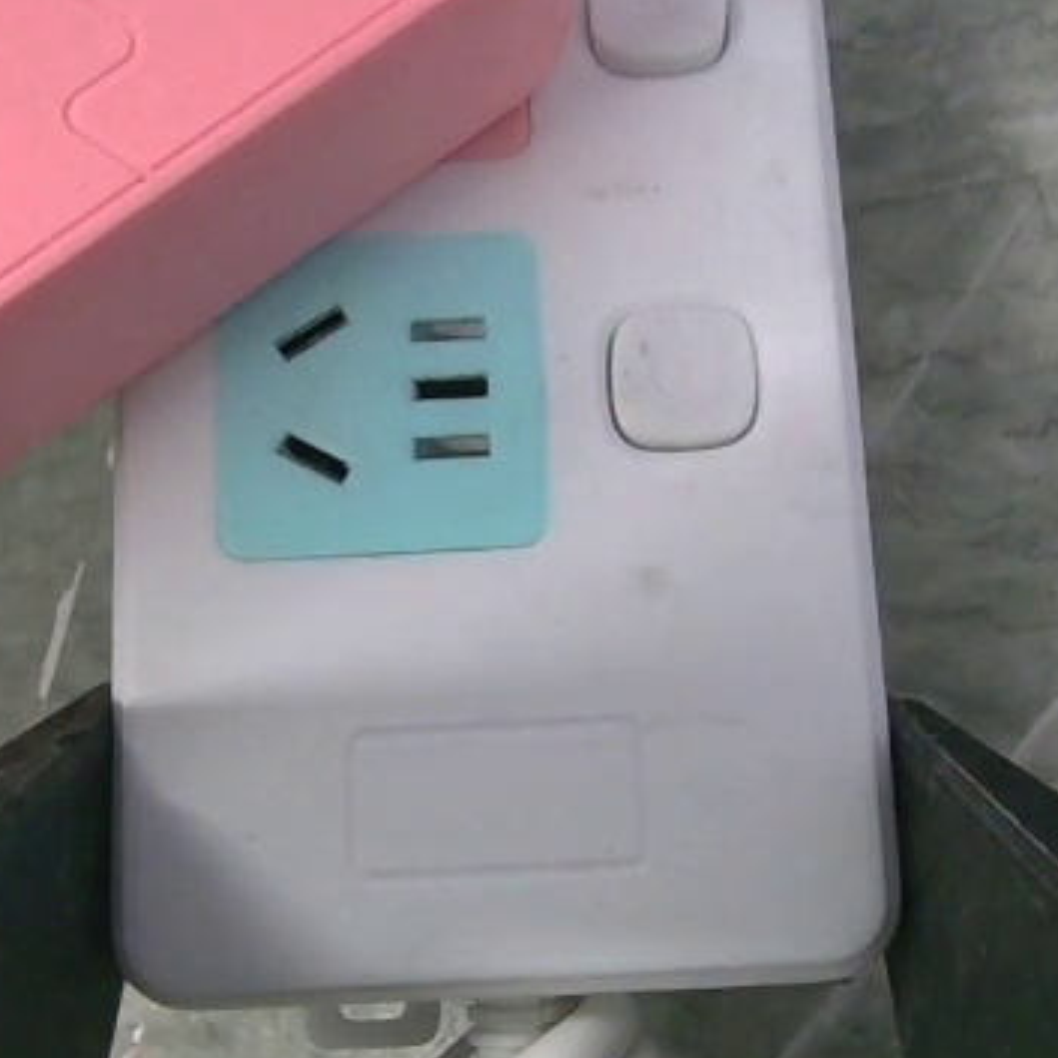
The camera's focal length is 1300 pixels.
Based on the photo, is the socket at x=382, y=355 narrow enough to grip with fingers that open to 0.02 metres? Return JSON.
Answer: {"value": false}
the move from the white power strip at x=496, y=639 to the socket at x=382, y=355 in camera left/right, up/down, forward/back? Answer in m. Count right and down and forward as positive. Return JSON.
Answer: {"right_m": -0.011, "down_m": -0.028, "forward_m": 0.004}
